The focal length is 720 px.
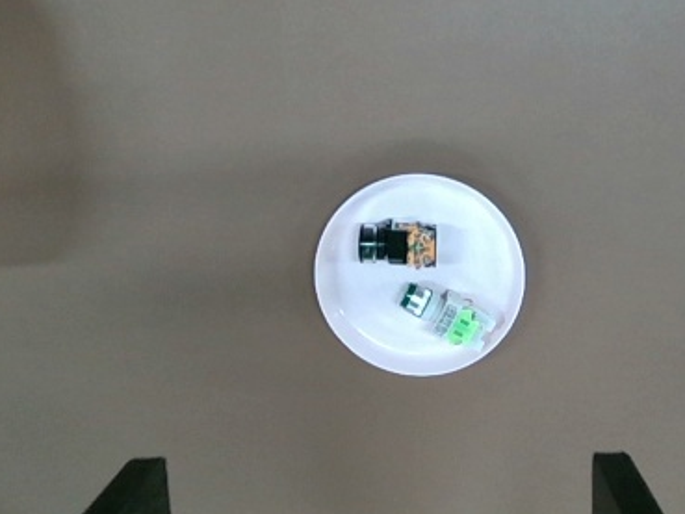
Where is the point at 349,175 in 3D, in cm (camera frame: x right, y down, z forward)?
(0.7, -7.2, 62.9)

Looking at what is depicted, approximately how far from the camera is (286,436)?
70.9cm

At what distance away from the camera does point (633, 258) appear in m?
0.606

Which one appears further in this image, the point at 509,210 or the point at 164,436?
the point at 164,436

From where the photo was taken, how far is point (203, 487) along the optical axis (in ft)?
2.427

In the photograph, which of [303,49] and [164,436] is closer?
[303,49]

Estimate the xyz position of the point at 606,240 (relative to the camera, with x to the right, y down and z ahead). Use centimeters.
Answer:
(23.0, -1.4, 60.6)

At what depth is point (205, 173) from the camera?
0.651 meters

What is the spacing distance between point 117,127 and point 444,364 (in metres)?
0.358

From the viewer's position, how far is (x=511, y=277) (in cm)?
62.0

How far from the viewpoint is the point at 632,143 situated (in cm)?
57.9

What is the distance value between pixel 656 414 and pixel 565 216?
0.207m

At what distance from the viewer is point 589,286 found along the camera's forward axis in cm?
61.9

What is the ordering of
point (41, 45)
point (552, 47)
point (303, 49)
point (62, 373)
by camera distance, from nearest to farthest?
1. point (552, 47)
2. point (303, 49)
3. point (41, 45)
4. point (62, 373)

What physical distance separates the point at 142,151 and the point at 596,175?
399 mm

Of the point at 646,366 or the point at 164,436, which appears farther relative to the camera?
the point at 164,436

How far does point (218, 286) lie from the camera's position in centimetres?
67.9

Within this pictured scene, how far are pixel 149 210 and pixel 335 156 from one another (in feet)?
0.583

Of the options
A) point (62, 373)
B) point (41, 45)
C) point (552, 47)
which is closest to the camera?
point (552, 47)

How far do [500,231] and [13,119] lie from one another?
44.2cm

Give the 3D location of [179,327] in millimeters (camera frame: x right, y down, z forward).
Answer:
(-150, 64, 697)

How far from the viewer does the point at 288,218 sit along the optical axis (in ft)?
2.131

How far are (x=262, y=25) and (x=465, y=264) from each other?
268mm
